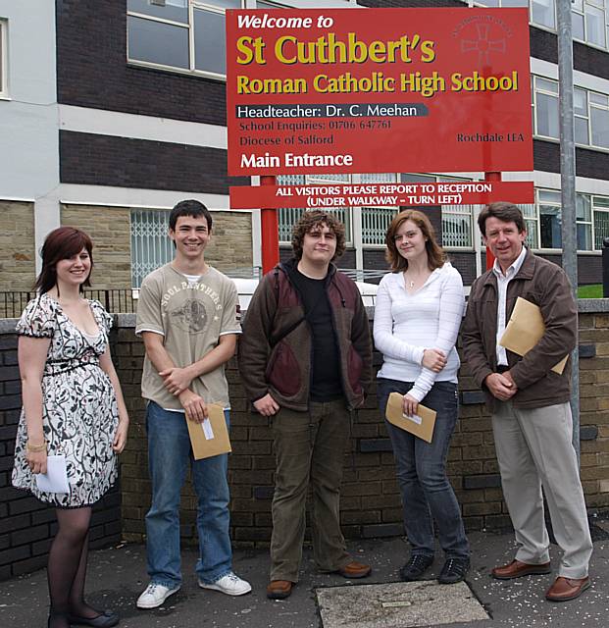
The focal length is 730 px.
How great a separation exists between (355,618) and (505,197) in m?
3.47

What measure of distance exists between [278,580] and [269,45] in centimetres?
381

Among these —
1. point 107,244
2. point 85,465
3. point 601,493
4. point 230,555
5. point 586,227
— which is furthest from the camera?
point 586,227

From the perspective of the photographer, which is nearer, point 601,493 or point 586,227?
point 601,493

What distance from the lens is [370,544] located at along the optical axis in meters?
4.66

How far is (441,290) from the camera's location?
3.95m

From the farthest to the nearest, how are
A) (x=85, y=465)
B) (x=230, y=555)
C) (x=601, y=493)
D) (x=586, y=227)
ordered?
(x=586, y=227) > (x=601, y=493) > (x=230, y=555) > (x=85, y=465)

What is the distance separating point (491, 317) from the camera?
393cm

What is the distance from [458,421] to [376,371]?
645 mm

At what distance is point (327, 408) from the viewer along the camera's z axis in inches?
155

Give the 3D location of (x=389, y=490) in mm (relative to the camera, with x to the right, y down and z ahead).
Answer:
(554, 1144, 4773)

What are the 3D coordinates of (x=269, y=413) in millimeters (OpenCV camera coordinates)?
(-186, 526, 3879)

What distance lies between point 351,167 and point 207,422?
2654 millimetres

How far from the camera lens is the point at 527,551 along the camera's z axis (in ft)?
13.1

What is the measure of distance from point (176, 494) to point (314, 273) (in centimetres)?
137

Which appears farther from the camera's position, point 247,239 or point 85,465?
point 247,239

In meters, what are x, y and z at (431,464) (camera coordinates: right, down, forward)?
(0.67, 0.80, 3.90)

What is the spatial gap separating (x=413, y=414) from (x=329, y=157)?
95.9 inches

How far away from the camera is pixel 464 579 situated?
3988mm

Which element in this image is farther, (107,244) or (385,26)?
(107,244)

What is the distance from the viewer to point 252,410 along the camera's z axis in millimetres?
4645

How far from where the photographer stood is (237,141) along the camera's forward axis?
548 centimetres

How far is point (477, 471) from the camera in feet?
16.0
